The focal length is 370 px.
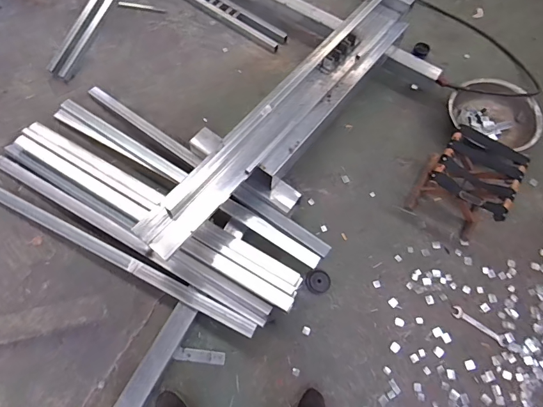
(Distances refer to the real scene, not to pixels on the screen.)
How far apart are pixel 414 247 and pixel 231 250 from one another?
731mm

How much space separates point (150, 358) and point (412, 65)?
1.61 metres

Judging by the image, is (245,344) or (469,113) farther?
(469,113)

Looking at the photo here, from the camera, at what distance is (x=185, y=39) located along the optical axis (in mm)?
1859

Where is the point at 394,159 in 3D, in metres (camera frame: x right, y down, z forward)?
(0.534, -0.193, 1.632)

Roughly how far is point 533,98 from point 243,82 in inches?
51.37

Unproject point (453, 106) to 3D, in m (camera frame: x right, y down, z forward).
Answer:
(0.841, -0.450, 1.737)

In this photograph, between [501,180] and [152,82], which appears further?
[152,82]

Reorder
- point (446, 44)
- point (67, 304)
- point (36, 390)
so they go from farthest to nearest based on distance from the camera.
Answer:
point (446, 44) → point (67, 304) → point (36, 390)

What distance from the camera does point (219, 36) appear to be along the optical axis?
1.88 meters

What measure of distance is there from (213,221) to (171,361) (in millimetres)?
503

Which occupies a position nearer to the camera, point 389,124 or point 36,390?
point 36,390

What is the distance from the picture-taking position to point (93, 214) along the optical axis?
1.41 m

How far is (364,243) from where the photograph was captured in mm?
1510

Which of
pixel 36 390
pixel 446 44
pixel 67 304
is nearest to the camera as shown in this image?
pixel 36 390

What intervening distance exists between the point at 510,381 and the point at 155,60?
6.451ft

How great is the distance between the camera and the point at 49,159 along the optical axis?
1.50 metres

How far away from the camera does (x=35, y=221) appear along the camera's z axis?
142.9cm

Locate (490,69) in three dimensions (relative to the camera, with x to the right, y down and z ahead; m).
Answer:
(1.103, -0.675, 1.892)

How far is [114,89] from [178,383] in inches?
49.72

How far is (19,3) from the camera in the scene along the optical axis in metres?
1.79

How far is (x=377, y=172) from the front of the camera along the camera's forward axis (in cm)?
160.8

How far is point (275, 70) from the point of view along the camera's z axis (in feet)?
6.00
